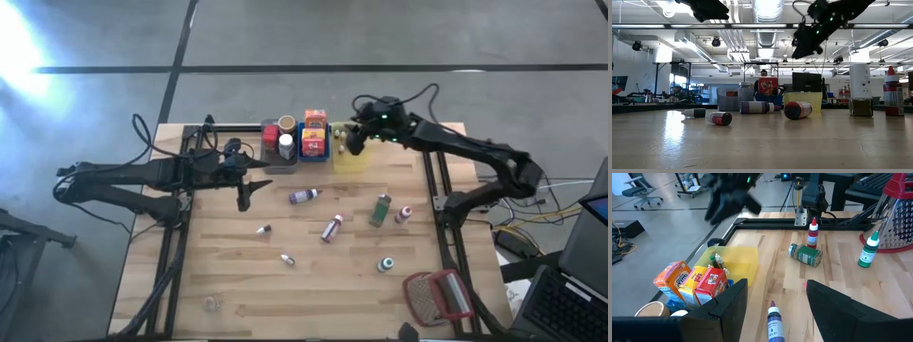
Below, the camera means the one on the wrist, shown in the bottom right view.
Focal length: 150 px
how far ahead of the gripper tips is the purple-label bottle at [774, 322] along its axis
approx. 19.4 cm
